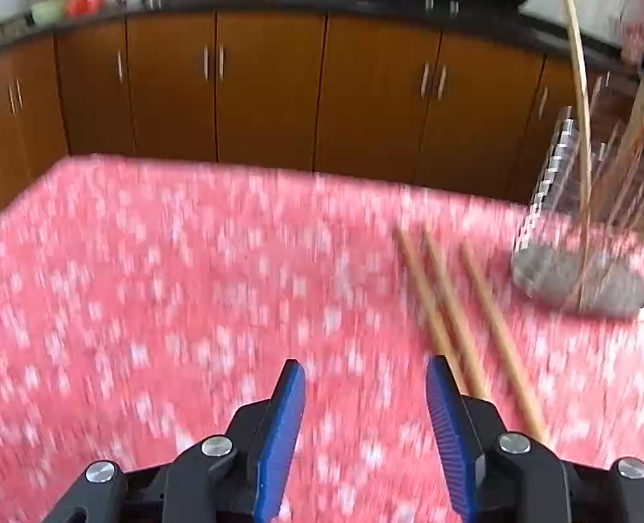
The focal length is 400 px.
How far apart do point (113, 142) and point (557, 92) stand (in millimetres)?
1762

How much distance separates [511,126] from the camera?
50.47 inches

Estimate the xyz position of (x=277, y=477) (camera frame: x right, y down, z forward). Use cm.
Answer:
(-1.1, 4.6, 7.7)

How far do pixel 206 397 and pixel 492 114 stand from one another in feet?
4.556

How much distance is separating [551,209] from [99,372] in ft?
1.014

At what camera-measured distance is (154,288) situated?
0.263 m

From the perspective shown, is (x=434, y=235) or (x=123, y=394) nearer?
(x=123, y=394)

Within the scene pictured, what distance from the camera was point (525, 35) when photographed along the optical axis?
1133 millimetres

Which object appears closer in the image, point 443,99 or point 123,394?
point 123,394

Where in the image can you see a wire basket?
[609, 209]

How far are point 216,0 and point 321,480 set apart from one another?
148.5cm

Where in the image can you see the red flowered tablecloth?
(108, 300)

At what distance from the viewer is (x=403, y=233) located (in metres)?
0.333

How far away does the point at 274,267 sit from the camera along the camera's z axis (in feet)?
0.949

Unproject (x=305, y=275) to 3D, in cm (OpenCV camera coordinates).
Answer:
(-1.2, 1.0, 28.4)

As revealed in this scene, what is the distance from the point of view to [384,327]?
251 mm

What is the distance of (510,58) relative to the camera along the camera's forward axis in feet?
3.699

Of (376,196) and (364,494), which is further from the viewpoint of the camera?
(376,196)

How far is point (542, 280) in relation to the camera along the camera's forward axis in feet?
0.873
